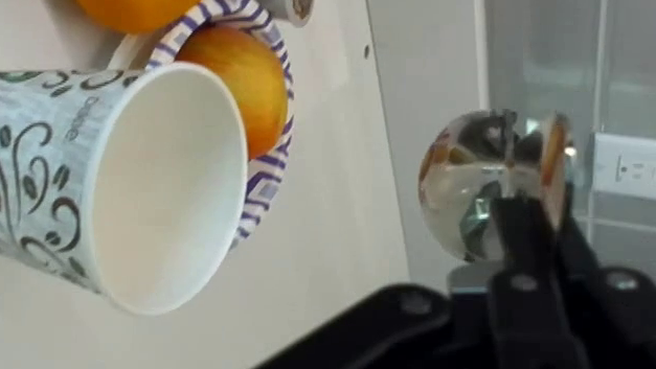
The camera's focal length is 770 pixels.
the spot at pixel (318,167) or the spot at pixel (46,300) nearer camera - the spot at pixel (46,300)
straight-line distance the spot at pixel (289,8) to the spot at pixel (426,106) - 27.1 centimeters
the spot at pixel (512,186) camera range - 16.9 centimeters
the spot at pixel (563,43) camera distance - 61.3 centimeters
